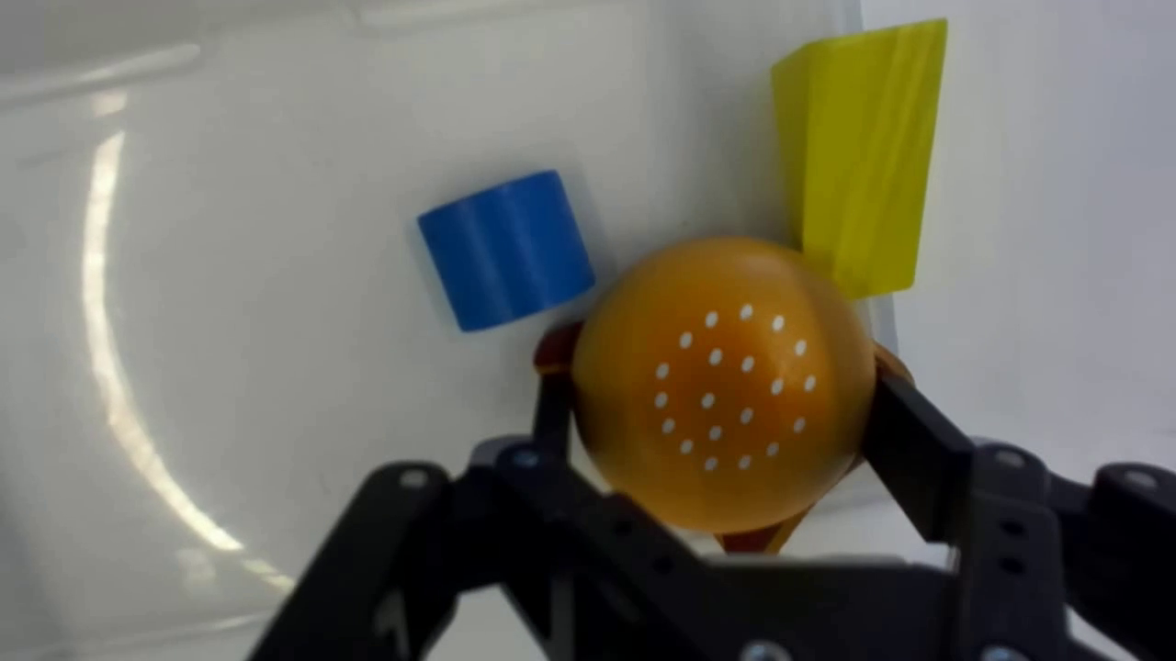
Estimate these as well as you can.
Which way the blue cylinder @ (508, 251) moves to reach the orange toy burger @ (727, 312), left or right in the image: right.
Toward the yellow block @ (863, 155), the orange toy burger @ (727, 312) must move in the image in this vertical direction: up.
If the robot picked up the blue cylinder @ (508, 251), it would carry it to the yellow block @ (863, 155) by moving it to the right in the frame.
